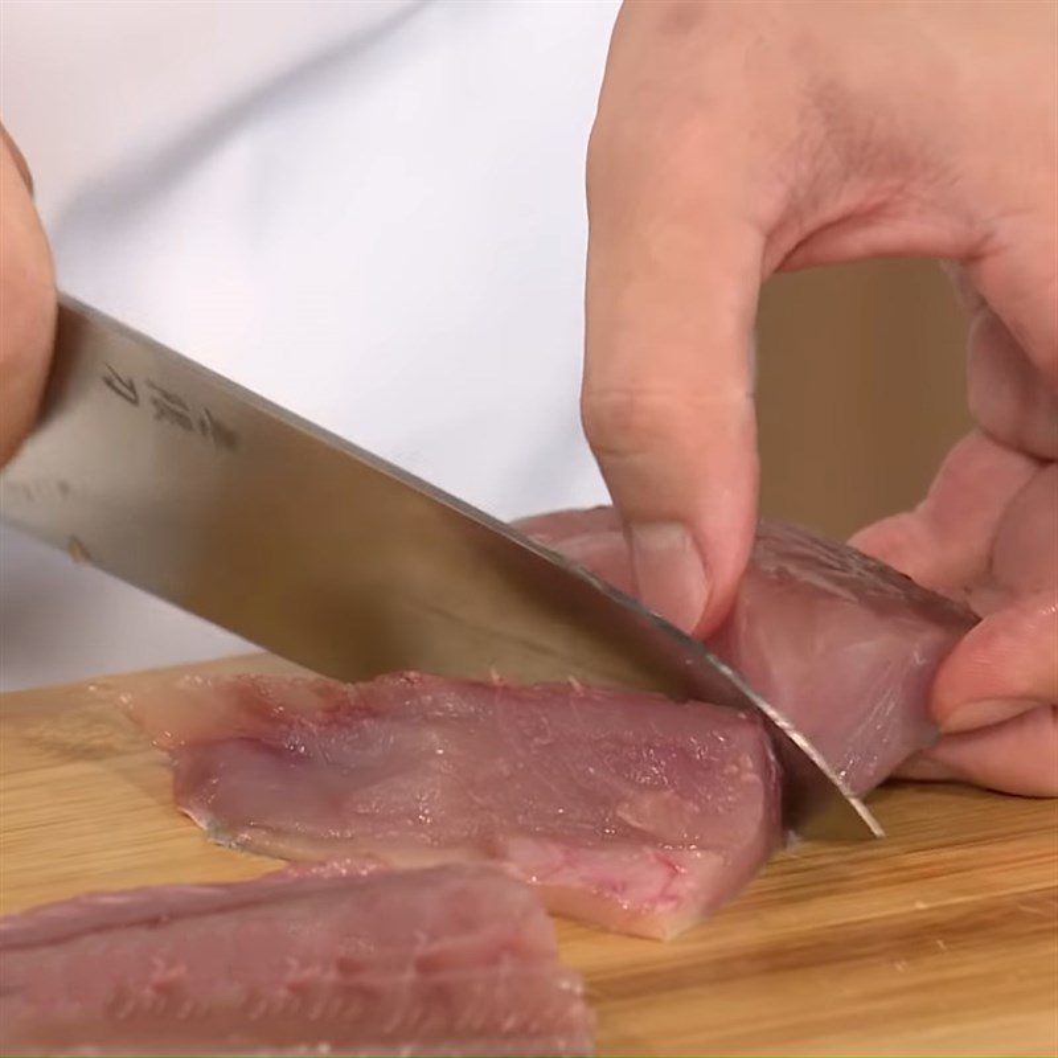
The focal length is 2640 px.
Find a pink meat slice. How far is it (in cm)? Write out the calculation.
Position in the image: (486, 786)
Opposite edges: (131, 712), (776, 823)
Span in pixels = sqrt((776 - 131)**2 + (823 - 712)**2) = 654 px
Real span ~ 7.5 cm
Depth = focal length * real span / span in pixels = 2640 * 7.5 / 654 = 30.3 cm
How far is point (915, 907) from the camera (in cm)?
28.7
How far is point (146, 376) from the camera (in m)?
0.314
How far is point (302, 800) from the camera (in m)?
0.304
